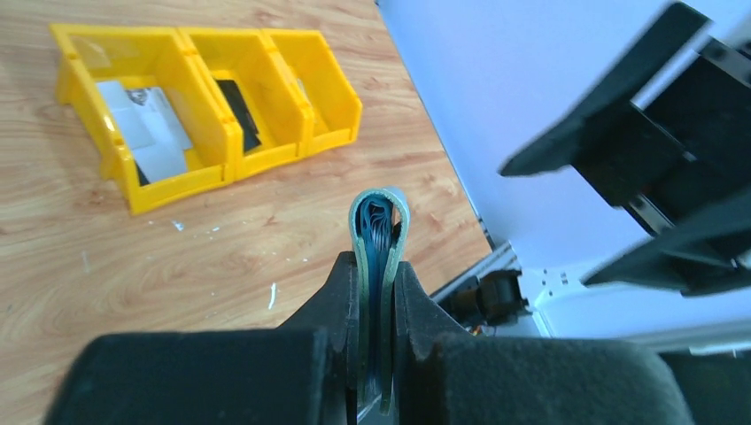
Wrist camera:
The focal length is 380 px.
Input: The yellow three-compartment plastic tray length?
a. 14 inches
b. 27 inches
Output: a.
Input: Judging by the image, how wide do you think the yellow three-compartment plastic tray is?
a. 8 inches
b. 3 inches
c. 4 inches
d. 14 inches
Output: a.
